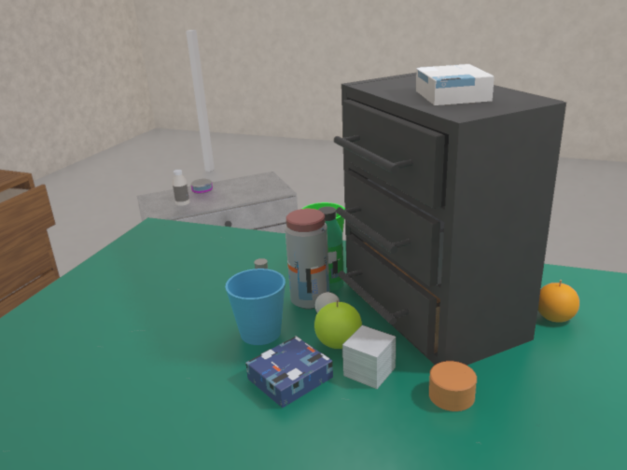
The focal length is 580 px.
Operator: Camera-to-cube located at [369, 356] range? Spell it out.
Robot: Seventy-five centimetres
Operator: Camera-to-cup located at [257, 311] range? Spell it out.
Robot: Eighty-two centimetres
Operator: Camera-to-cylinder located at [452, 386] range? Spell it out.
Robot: Seventy-one centimetres
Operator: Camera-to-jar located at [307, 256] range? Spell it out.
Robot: Eighty-nine centimetres
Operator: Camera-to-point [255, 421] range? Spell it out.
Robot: Seventy-two centimetres
